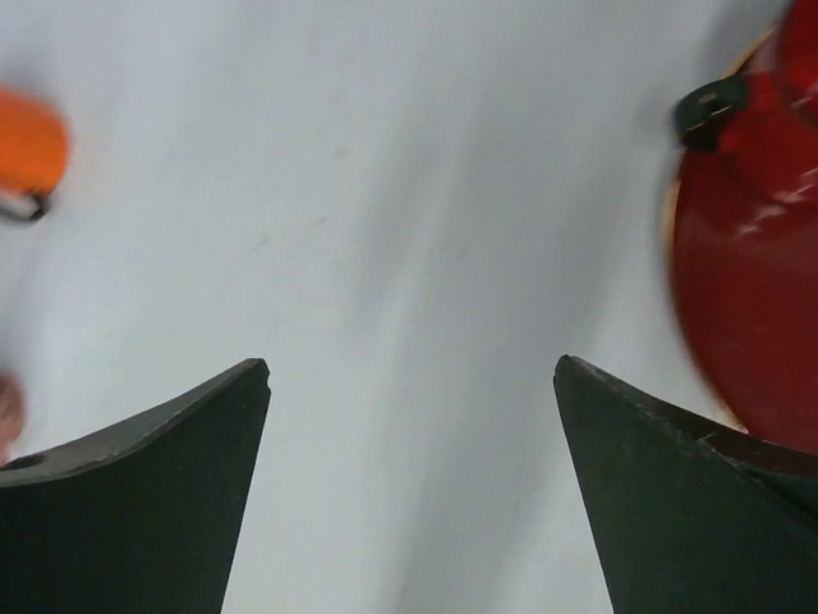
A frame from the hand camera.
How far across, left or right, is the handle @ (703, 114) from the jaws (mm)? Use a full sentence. Relative to the jaws, the side-to-side position of the handle @ (703, 114) is 130 millimetres to the right.
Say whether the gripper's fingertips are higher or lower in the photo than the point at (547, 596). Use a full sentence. The gripper's fingertips are higher in the photo.
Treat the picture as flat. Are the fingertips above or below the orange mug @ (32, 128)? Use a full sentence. In the picture, the fingertips are below the orange mug @ (32, 128).
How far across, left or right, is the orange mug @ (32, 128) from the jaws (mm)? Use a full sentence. Relative to the jaws, the side-to-side position of the orange mug @ (32, 128) is 314 millimetres to the left.
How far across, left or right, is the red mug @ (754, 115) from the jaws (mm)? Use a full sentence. Relative to the jaws, the side-to-side position of the red mug @ (754, 115) is 148 millimetres to the right.
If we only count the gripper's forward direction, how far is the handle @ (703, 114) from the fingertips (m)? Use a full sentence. The forward offset of the handle @ (703, 114) from the gripper's fingertips along the tool axis is 0.126 metres.
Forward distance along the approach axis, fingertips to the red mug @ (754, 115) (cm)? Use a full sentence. The red mug @ (754, 115) lies ahead of the gripper tips, along the gripper axis, by 11.9 centimetres.
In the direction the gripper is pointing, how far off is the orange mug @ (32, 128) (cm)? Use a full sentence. Along the tool axis, the orange mug @ (32, 128) sits beyond the tool tip by 29.2 centimetres.
